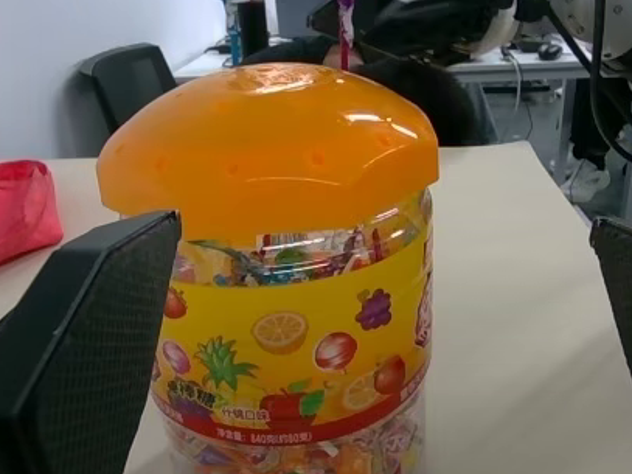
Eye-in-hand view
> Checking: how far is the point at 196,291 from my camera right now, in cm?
20.7 centimeters or so.
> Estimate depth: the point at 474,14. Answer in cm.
Close to 32.5 centimeters.
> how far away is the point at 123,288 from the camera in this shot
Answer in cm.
I'd estimate 7.9 centimeters.
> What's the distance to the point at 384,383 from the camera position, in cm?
That's 23.6 centimeters.
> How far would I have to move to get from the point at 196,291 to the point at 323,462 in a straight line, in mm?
About 90 millimeters, straight-line.
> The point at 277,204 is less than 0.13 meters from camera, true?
No.
